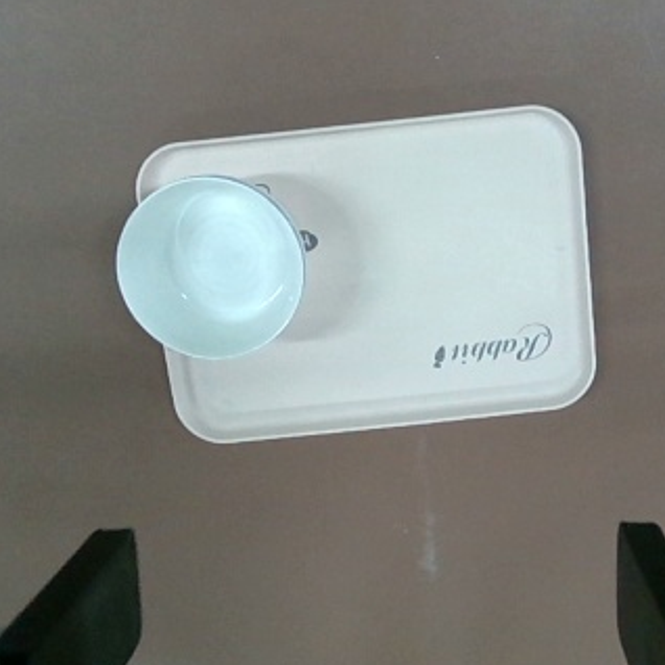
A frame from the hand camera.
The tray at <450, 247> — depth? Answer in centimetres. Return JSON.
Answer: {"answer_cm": 57.4}
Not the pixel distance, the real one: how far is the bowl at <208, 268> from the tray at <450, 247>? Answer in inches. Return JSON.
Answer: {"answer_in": 6.6}
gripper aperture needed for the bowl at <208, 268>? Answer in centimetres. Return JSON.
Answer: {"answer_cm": 11.9}
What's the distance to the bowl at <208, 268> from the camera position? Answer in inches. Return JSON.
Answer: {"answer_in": 21.8}
